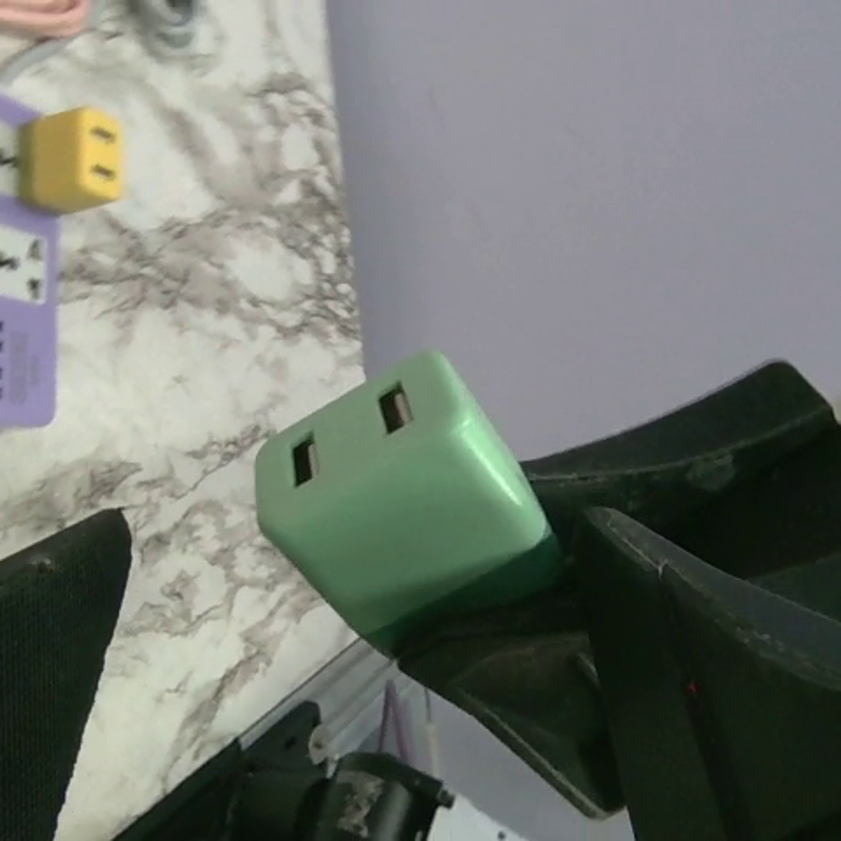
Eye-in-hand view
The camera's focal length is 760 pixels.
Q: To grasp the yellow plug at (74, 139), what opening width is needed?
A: roughly 47 millimeters
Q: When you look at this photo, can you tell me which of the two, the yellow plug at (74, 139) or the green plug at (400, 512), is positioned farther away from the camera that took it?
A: I'd go with the yellow plug.
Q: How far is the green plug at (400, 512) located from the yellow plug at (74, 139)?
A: Approximately 306 millimeters.
